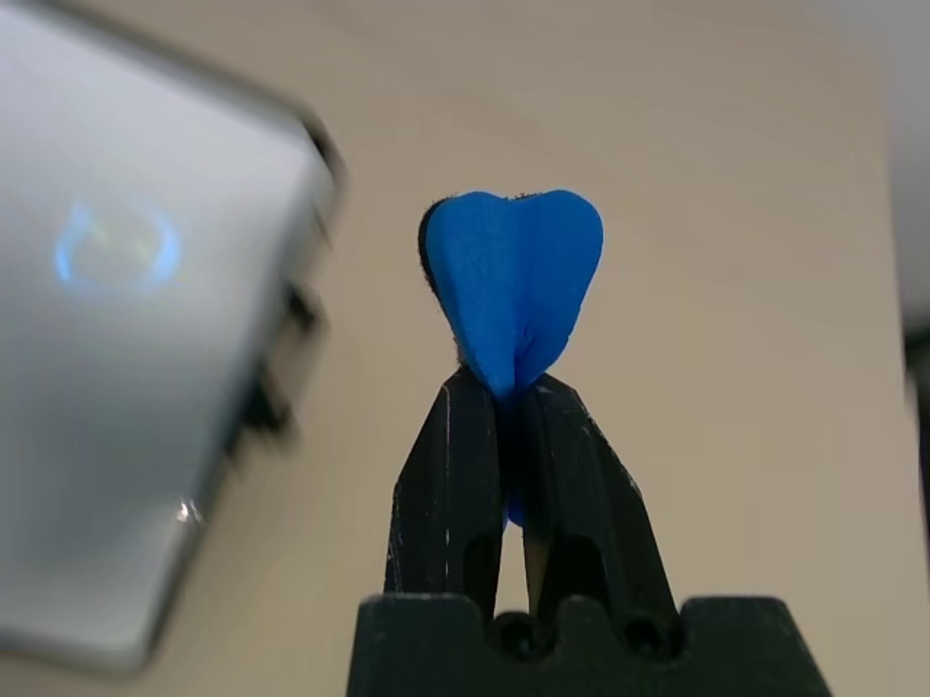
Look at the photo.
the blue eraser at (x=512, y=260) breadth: 1.1 in.
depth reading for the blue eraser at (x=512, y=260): 4.3 in.
